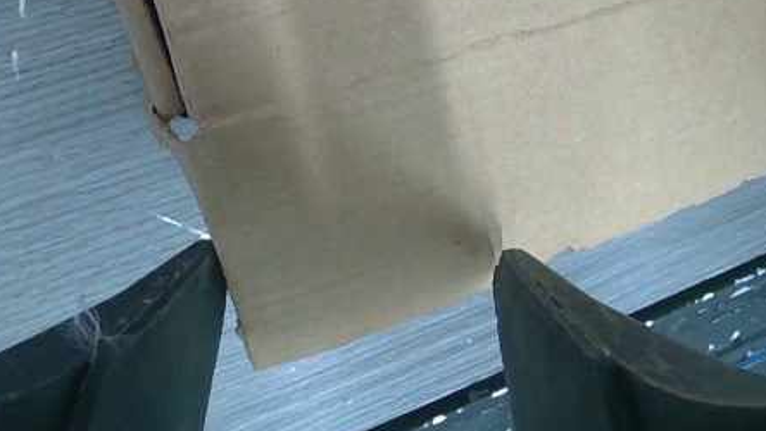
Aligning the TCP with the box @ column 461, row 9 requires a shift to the right.
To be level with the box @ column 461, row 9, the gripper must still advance 2.8cm.
